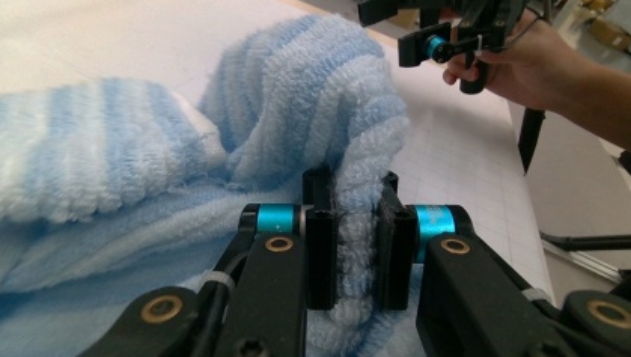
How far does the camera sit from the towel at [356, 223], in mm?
Roughly 89 mm.

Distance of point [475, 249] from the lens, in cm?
Roughly 7 cm from the viewpoint.

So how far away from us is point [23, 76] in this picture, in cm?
The depth is 22 cm.

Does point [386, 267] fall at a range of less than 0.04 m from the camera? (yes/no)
No.

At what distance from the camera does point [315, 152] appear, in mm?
Point [315, 152] sits about 106 mm away.

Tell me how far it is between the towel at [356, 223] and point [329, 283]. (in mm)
I get 17 mm.

